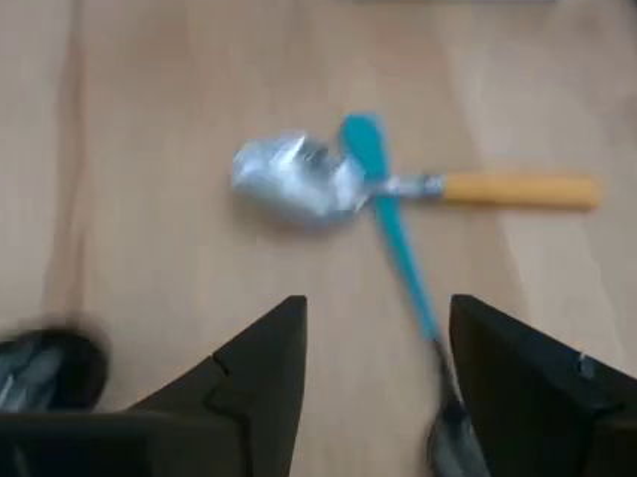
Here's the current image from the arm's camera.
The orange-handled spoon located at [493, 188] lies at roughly 22.8 cm from the camera.
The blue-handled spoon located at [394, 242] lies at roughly 21.5 cm from the camera.
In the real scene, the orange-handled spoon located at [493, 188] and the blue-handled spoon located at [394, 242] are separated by 5.8 cm, point to point.
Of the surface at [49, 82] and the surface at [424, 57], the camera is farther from the surface at [424, 57].
